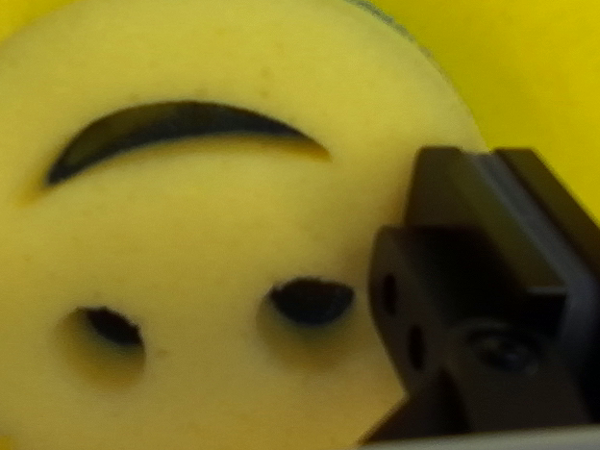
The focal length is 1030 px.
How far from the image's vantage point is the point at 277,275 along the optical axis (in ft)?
0.553

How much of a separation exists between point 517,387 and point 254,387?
7.0cm

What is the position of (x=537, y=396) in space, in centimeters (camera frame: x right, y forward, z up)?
(2.3, 11.3, -1.8)

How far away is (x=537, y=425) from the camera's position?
0.356 ft

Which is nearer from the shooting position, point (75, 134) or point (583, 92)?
point (75, 134)

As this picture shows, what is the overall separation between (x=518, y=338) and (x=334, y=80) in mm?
52

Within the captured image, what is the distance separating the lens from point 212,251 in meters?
0.166

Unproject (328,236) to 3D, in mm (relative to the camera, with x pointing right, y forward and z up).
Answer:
(4, 166, -2)

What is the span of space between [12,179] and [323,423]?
0.221 ft

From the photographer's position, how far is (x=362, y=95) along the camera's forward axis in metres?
0.158

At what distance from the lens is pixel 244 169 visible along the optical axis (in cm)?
16.1

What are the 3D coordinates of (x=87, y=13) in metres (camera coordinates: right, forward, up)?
(-0.032, 0.154, 0.032)

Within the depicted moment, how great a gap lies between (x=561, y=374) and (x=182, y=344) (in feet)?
0.236

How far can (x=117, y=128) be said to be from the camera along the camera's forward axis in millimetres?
162

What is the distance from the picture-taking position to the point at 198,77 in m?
0.156

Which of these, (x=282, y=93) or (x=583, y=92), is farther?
(x=583, y=92)

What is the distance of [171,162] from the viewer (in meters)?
0.159

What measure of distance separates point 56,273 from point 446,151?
63 mm

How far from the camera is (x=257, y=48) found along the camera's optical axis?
155mm

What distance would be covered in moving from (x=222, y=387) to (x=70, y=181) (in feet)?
0.147
